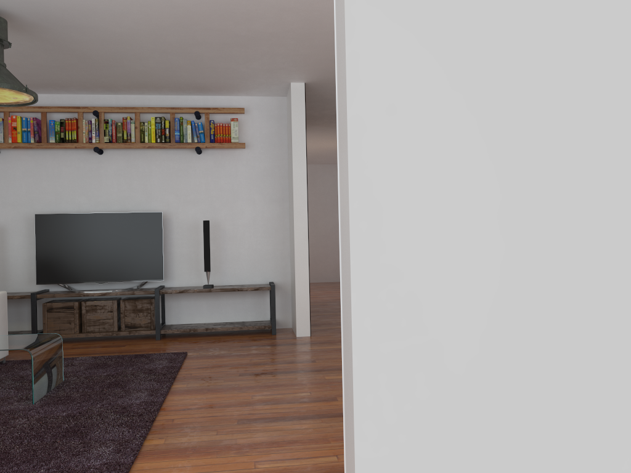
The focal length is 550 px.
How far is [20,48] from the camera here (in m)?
4.26

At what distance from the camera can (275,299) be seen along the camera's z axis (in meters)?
5.52

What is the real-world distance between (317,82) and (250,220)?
160 cm

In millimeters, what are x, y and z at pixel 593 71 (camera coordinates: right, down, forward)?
(506, -301, 997)

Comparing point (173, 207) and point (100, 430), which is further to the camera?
point (173, 207)

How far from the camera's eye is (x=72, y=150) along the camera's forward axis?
563 centimetres

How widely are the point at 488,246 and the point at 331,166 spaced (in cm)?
1075

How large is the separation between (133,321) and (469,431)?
4946 mm

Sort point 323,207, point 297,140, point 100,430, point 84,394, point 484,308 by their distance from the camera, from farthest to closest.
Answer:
1. point 323,207
2. point 297,140
3. point 84,394
4. point 100,430
5. point 484,308

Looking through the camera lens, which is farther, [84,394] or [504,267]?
[84,394]

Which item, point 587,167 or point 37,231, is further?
point 37,231

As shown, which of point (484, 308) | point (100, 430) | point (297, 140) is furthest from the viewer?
point (297, 140)

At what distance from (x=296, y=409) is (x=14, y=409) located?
64.8 inches

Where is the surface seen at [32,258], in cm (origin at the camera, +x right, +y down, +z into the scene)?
(-289, 23, 558)

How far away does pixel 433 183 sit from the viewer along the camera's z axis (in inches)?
37.7

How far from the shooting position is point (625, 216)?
100 centimetres

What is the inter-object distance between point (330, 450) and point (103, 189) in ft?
13.6

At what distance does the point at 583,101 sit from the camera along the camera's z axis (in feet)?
3.26

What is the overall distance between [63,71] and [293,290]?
297cm

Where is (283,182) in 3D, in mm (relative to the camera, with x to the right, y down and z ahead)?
(-343, -583, 5910)

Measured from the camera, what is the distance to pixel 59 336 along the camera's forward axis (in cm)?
379

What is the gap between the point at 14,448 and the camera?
2.58 m

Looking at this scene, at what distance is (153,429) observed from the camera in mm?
2853
